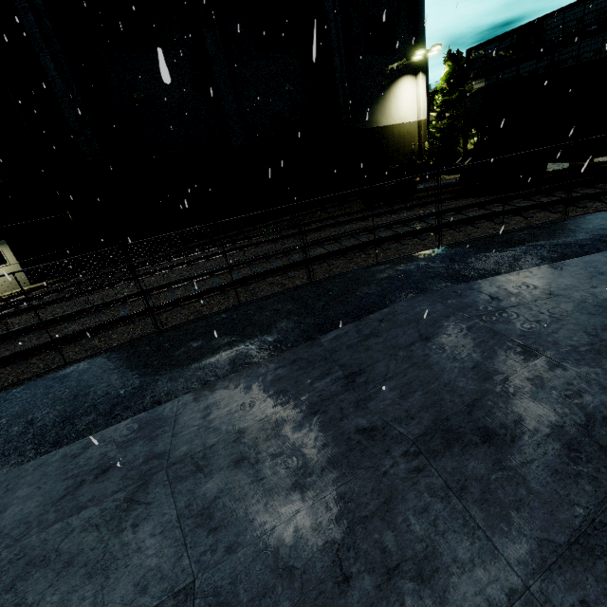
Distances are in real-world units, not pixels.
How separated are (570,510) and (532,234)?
27.2ft

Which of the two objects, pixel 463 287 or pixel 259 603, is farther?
pixel 463 287

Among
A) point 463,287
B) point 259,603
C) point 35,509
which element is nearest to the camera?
point 259,603

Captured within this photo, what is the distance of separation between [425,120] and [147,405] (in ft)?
113

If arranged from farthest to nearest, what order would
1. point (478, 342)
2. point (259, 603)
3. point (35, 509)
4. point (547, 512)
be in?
point (478, 342), point (35, 509), point (547, 512), point (259, 603)

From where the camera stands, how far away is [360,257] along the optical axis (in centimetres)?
925

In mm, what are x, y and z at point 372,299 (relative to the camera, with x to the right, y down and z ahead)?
(1517, -94, 6695)

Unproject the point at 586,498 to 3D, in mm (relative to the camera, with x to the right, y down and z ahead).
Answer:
(2130, 1466, 2283)

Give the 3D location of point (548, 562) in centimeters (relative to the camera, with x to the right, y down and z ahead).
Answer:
(161, 170, 199)

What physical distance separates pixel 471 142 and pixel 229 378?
30360 mm

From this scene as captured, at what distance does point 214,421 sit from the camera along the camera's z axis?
12.6 feet

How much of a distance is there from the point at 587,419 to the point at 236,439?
3534 mm

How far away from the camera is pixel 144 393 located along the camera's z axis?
5020 mm

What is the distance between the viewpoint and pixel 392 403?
3523mm

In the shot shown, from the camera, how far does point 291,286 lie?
8.27 m

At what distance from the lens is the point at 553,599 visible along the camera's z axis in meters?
1.84

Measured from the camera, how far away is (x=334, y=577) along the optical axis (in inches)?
84.5

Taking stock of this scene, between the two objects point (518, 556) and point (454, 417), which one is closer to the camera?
point (518, 556)

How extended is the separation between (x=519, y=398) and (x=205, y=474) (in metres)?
3.40

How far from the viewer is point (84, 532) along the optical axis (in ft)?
9.23

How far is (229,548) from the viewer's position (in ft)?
8.04

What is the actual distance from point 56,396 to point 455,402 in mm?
6489

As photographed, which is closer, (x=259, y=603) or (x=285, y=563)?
(x=259, y=603)
